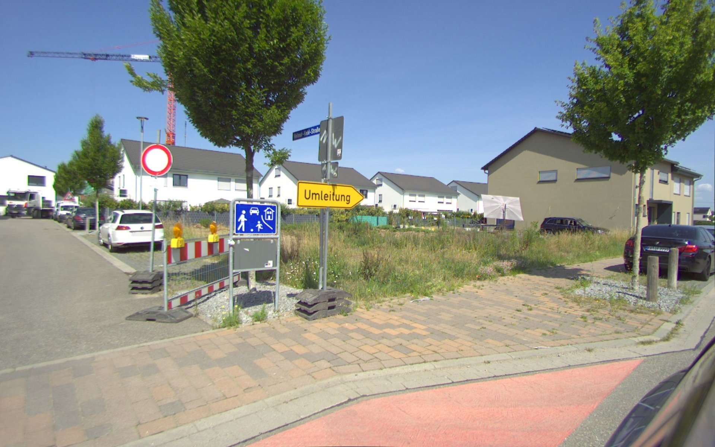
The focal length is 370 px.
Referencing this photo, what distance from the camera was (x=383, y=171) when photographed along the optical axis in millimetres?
67038

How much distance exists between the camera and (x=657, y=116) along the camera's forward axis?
7382 mm

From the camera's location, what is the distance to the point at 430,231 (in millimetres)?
31592

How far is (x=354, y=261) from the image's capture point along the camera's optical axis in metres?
8.19

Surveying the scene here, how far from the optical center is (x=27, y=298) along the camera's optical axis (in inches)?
238

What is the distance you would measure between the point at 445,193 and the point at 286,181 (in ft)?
98.9

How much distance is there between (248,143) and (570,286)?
285 inches

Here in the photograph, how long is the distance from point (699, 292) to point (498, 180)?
90.2 feet

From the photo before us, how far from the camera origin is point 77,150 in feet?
69.6

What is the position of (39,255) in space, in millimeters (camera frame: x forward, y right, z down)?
(11297, -9569, 1071)

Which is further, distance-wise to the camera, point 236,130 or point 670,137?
point 670,137

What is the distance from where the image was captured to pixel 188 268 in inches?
378

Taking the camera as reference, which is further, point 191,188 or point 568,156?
point 191,188

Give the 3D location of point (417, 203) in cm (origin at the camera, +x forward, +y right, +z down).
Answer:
(6369, 1116, -252)

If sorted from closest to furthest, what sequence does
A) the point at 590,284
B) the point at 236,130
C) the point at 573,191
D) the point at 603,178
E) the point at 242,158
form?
the point at 236,130 → the point at 590,284 → the point at 603,178 → the point at 573,191 → the point at 242,158

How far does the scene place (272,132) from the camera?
6.22m

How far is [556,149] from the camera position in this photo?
29931 millimetres

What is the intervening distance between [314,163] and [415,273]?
2046 inches

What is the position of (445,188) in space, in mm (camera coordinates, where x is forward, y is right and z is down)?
(68136, 17092, -5429)

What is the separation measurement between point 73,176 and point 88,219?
39.1 ft

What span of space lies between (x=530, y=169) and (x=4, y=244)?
33811 millimetres

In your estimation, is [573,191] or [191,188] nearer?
[573,191]

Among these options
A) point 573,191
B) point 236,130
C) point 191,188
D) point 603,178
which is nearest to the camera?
point 236,130
